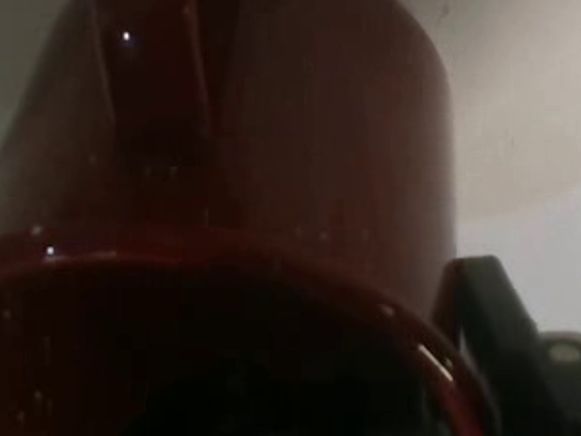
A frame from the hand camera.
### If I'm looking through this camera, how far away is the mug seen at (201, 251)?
around 132 millimeters

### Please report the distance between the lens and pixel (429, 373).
around 143 millimeters

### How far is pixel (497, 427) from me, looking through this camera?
around 150 millimeters

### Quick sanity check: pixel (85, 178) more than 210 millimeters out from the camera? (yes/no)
no

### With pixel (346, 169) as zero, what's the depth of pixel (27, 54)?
around 89 millimeters

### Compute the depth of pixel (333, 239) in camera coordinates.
around 142 millimeters

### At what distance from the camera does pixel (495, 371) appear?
around 151 millimeters

